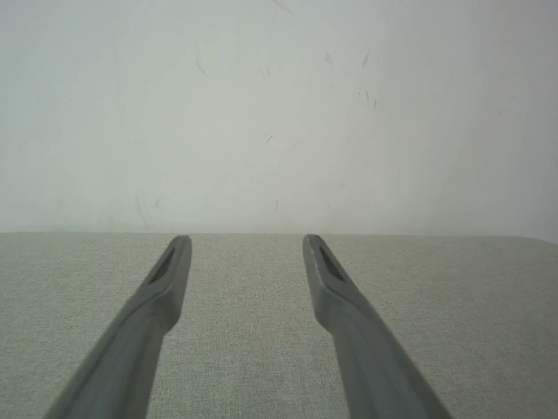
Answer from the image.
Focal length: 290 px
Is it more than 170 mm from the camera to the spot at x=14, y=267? yes
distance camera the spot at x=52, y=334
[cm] It's 24.4 cm away.
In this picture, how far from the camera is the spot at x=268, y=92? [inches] Roughly 19.1 in.
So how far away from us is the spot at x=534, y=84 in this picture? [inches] 21.9 in from the camera.
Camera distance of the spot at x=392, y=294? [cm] That's 33.8 cm.
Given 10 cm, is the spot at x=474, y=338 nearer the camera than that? no
